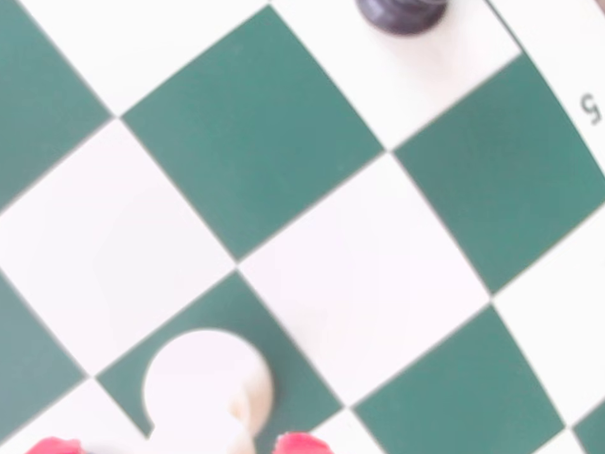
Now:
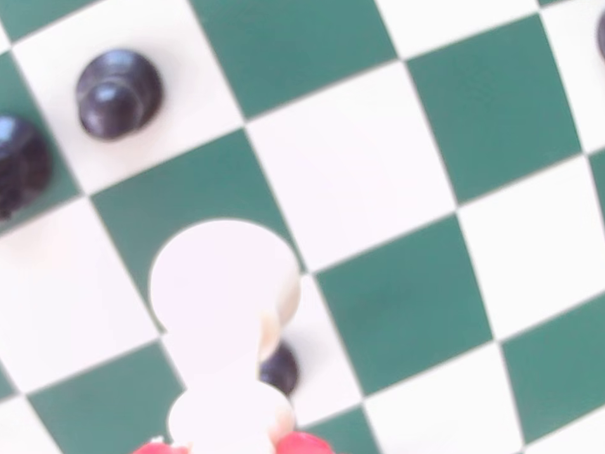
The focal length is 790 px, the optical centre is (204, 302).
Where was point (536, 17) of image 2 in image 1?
[268, 10]
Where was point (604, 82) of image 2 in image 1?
[386, 53]
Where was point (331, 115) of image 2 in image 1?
[60, 202]
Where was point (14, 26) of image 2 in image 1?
out of view
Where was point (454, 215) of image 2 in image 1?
[236, 273]
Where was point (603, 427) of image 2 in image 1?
out of view
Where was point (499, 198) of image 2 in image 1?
[287, 238]
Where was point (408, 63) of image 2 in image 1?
[125, 118]
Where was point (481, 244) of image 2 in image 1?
[282, 298]
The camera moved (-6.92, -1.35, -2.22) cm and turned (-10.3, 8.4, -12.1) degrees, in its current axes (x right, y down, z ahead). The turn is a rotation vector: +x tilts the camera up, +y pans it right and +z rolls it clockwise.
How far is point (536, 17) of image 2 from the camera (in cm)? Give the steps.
Match in image 1: (268, 10)
Lens distortion: too large to triangulate
Depth by eye ≈ 15.3 cm
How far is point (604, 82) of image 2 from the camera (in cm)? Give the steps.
Match in image 1: (386, 53)
Lens distortion: too large to triangulate
Depth by eye ≈ 15.9 cm
